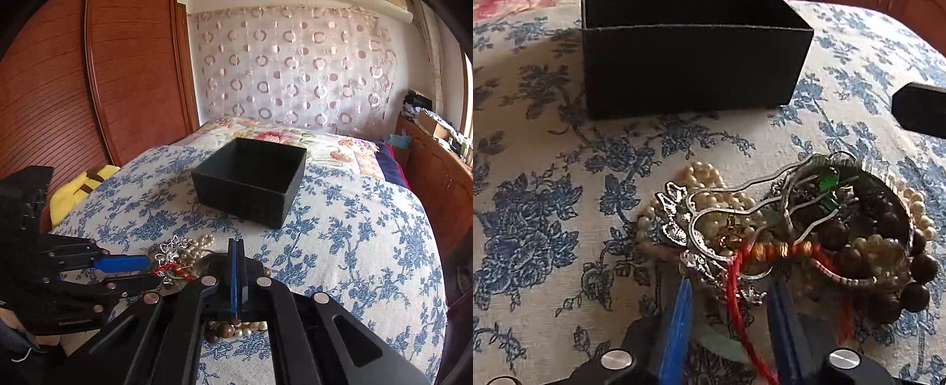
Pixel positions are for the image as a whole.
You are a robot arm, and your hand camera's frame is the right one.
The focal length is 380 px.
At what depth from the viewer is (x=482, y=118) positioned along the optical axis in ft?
0.644

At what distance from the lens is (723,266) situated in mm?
143

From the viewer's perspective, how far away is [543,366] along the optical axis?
0.120 meters

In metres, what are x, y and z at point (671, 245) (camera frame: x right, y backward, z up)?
(-0.015, -0.145, -0.020)

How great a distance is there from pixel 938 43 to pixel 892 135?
4.076 ft

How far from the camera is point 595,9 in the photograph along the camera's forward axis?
25.6cm

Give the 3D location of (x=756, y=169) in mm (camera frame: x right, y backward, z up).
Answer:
(25, -200, 12)

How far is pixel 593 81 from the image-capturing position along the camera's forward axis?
18.5 cm

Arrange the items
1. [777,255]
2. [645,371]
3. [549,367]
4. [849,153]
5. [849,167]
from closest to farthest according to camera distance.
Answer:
[645,371] < [549,367] < [777,255] < [849,167] < [849,153]

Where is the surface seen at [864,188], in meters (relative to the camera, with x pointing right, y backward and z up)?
(0.076, -0.178, 0.002)

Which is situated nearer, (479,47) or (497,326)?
(497,326)

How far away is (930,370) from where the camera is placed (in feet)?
0.445

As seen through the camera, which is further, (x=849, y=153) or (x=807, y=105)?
(x=807, y=105)

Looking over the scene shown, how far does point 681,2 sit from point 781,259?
219 millimetres

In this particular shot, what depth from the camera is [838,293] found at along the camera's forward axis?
0.156 m

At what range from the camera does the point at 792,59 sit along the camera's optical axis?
210mm

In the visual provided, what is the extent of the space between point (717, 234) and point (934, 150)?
18.5 centimetres

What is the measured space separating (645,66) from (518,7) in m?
0.998

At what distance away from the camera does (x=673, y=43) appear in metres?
0.181

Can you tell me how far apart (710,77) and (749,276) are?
0.371 feet

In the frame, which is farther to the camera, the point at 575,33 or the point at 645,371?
the point at 575,33

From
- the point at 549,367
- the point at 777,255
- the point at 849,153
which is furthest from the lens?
the point at 849,153

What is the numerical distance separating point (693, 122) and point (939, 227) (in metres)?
0.156
